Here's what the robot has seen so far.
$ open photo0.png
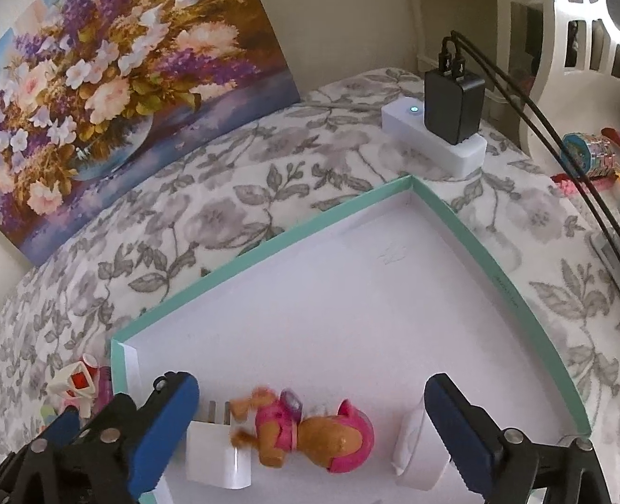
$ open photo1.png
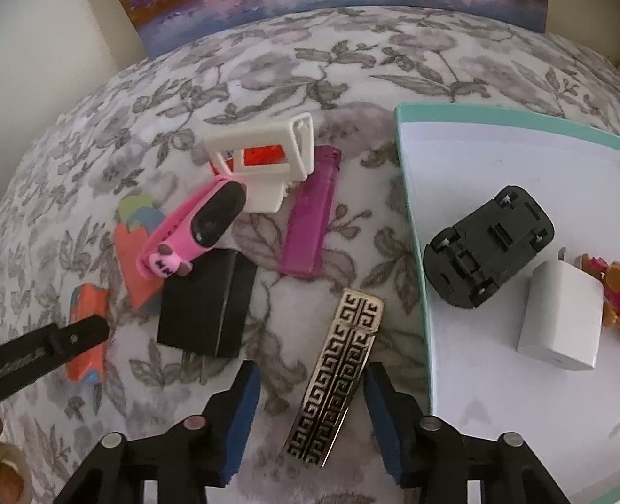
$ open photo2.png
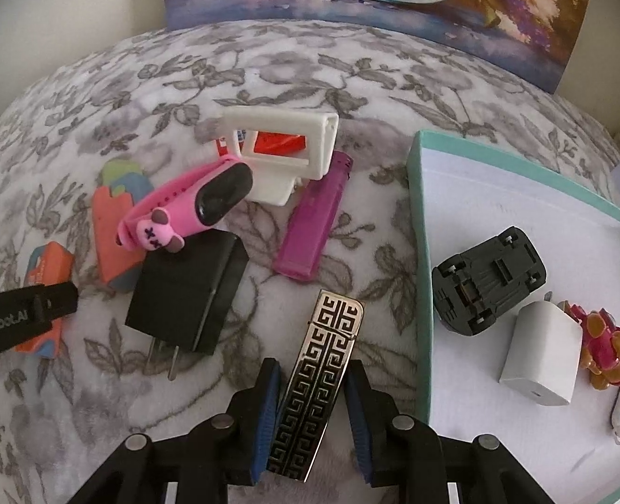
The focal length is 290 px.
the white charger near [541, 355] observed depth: 9 cm
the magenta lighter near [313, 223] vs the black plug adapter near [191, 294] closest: the black plug adapter
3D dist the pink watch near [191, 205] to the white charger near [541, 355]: 16 cm
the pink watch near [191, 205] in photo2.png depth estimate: 10 cm
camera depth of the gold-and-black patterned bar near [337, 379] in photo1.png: 11 cm
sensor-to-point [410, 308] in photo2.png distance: 13 cm
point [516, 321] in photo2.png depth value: 12 cm
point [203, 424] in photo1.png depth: 7 cm
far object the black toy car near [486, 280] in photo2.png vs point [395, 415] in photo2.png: the black toy car near [486, 280] in photo2.png
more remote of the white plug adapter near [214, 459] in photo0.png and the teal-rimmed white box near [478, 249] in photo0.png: the teal-rimmed white box
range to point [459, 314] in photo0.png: 18 cm
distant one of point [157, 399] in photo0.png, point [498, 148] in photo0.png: point [498, 148] in photo0.png
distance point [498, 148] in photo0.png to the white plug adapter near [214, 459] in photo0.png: 38 cm
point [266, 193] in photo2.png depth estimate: 14 cm
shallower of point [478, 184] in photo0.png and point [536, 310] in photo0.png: point [536, 310] in photo0.png
